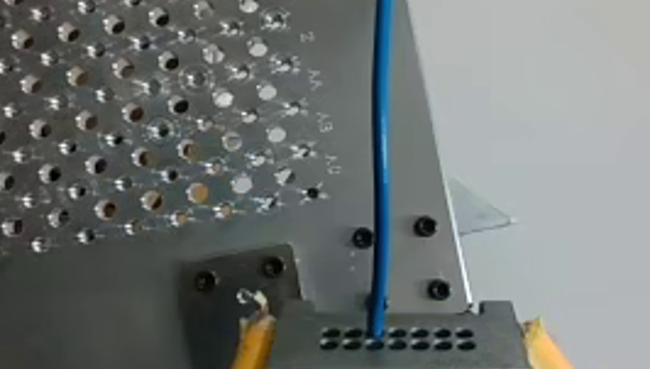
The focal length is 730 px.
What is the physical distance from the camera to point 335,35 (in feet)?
1.140

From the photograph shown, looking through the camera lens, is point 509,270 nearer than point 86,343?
No

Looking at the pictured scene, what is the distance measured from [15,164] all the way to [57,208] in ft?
0.086

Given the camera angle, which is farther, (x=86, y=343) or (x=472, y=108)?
(x=472, y=108)

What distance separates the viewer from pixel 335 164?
0.341 meters

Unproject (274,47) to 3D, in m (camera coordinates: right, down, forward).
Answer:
(-0.023, -0.062, 0.346)

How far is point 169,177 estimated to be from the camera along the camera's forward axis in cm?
34.0

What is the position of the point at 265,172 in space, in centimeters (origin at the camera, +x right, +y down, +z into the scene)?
(-2.7, -0.5, 34.0)

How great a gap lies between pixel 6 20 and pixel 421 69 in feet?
0.610

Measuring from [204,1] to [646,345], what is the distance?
27.0 centimetres

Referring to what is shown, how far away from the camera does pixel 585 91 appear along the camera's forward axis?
14.16 inches

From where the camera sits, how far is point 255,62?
0.345 m

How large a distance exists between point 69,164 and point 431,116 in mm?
164

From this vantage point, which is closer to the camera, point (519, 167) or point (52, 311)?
point (52, 311)

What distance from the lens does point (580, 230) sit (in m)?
0.355

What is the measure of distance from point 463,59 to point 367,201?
84mm

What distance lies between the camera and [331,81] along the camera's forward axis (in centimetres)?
34.5

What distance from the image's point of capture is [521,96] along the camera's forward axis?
0.358 meters

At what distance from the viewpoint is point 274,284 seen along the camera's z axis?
33.1 centimetres

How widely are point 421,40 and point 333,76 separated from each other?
0.048 metres

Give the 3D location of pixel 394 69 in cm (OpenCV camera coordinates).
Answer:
(3.3, -5.3, 34.7)
